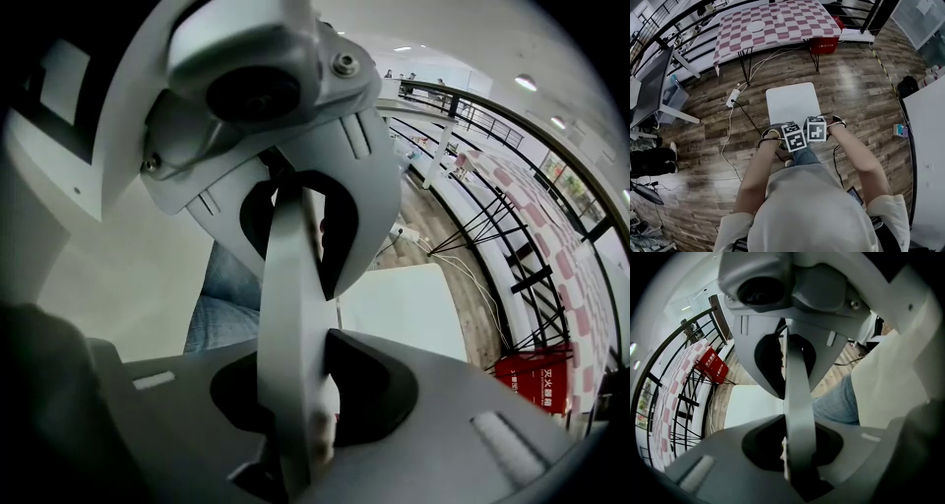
Question: How much distance separates the camera from the spot at x=380, y=236?
Answer: 7.7 centimeters

Question: Depth estimate for the spot at x=394, y=135, please.
Answer: 166.6 centimeters

Question: Where along the depth axis is the spot at x=221, y=198, counting from the camera?
Answer: 6.5 centimeters

Question: How far is the spot at x=380, y=236 to the spot at x=221, y=198?
Answer: 8.6 centimeters

Question: Say whether the spot at x=234, y=193 is located less than 3 centimeters from the camera that shot this.
Answer: No

Question: So how far away from us is the spot at x=368, y=241 in this picture?
Answer: 8.0 centimeters

Question: Which sits in front relative to the camera, the spot at x=403, y=231 or the spot at x=295, y=264?
Answer: The spot at x=295, y=264

Question: How far is the spot at x=295, y=264 to the spot at x=368, y=241?
Answer: 4.5 centimeters

